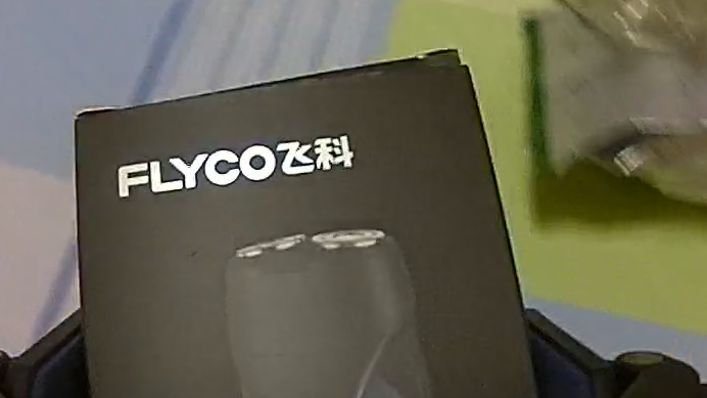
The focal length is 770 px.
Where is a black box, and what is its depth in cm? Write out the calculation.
Location: (308, 335)
Edge pixels: (86, 353), (516, 281)
Apparent span = sqrt((516 - 86)**2 + (353 - 281)**2) = 436 px
True span ~ 7.5 cm
Depth = focal length * true span / apparent span = 770 * 7.5 / 436 = 13.2 cm
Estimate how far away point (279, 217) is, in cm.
13.1
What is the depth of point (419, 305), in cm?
12.4
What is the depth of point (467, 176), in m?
0.13
